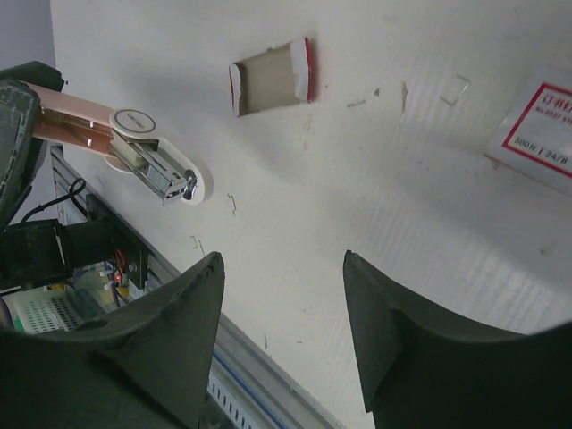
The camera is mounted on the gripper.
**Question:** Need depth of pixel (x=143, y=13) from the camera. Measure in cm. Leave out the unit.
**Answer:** 34.5

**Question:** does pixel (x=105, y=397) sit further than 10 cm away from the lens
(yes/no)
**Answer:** no

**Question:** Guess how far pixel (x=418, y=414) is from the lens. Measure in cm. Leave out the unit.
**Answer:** 7.1

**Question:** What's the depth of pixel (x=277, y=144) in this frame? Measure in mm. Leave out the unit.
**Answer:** 251

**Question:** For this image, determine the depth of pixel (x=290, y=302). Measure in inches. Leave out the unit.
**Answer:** 10.8

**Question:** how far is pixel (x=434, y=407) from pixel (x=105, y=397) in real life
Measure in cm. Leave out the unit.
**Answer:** 5.9

